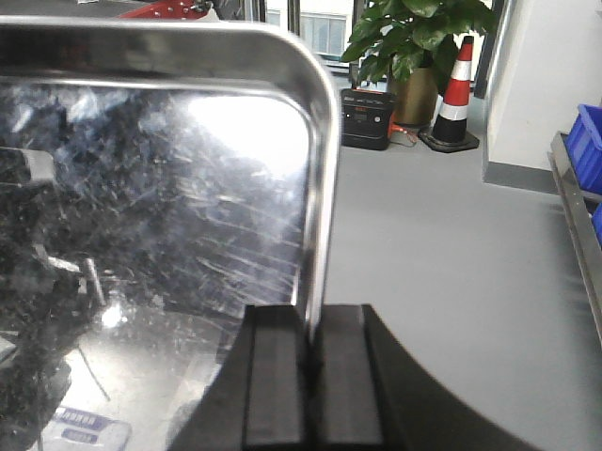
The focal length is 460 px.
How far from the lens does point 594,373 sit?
4.334 feet

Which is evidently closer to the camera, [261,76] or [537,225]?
[261,76]

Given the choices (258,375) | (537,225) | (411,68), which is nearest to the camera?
(258,375)

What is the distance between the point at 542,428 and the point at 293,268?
50.92 inches

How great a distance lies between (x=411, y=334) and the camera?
1.43 m

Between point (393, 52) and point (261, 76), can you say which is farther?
point (393, 52)

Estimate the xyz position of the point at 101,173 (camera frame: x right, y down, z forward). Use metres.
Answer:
(-0.089, -0.017, 0.210)

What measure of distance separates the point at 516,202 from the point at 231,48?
206.8 centimetres

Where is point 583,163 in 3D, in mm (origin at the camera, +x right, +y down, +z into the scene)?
(907, -152, 1504)

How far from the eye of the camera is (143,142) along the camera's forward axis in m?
0.21

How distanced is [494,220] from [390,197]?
1.399ft

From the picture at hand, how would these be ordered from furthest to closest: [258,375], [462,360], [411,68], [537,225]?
[411,68] → [537,225] → [462,360] → [258,375]

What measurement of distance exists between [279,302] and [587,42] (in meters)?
1.95

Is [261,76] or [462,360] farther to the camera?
[462,360]

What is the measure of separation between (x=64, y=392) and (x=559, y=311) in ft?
5.32

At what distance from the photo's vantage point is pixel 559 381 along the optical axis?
130.1cm

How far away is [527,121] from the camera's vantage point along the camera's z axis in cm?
194.1

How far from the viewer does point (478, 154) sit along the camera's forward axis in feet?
7.74

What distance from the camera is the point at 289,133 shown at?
0.622 ft

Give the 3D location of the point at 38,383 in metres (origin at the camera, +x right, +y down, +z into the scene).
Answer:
(-0.118, 0.078, 0.211)

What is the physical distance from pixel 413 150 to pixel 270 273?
2.30m

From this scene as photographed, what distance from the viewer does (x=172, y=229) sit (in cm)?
20.8

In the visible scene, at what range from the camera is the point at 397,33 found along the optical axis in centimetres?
231.9
